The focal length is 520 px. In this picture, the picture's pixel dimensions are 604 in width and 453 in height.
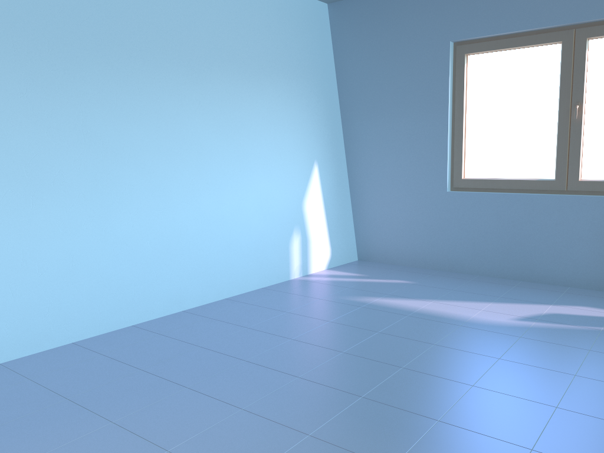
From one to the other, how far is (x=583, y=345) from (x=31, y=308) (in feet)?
9.90

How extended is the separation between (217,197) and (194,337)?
112 centimetres

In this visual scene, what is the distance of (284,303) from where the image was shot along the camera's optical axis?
376 cm

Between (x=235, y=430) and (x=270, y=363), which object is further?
(x=270, y=363)

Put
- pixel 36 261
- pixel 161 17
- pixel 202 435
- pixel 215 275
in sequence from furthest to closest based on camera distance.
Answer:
pixel 215 275 → pixel 161 17 → pixel 36 261 → pixel 202 435

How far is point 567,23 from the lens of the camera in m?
3.85

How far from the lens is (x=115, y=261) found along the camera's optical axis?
3.21m

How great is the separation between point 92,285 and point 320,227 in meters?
2.20

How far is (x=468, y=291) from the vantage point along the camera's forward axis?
399 cm

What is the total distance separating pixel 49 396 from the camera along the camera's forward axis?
2.36 metres

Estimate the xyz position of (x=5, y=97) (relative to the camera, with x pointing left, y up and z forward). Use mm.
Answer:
(1523, 665, 2688)

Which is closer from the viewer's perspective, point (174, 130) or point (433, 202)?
point (174, 130)

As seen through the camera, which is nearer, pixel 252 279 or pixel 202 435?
pixel 202 435

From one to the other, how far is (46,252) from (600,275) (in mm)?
3802

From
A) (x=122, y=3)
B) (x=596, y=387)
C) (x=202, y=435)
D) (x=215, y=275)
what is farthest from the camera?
(x=215, y=275)

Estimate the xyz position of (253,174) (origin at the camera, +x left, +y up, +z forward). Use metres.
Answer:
(0.38, 0.41, 4.11)

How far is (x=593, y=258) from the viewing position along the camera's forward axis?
3.94 m

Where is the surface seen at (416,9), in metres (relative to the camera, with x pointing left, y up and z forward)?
(-0.99, 1.88, 4.54)

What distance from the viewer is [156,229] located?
134 inches

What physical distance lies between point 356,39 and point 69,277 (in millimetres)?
3370

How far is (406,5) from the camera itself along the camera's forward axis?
15.1ft

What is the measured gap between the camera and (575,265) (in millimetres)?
4018

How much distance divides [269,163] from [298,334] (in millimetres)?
1651
